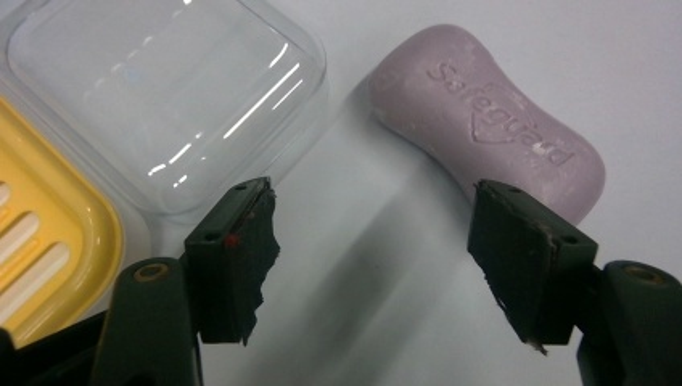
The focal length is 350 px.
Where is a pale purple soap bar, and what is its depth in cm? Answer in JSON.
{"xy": [447, 100], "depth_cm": 12.2}
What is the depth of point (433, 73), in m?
0.124
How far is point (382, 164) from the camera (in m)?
0.149
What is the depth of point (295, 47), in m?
0.160
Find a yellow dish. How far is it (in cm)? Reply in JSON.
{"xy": [60, 224], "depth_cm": 13.0}
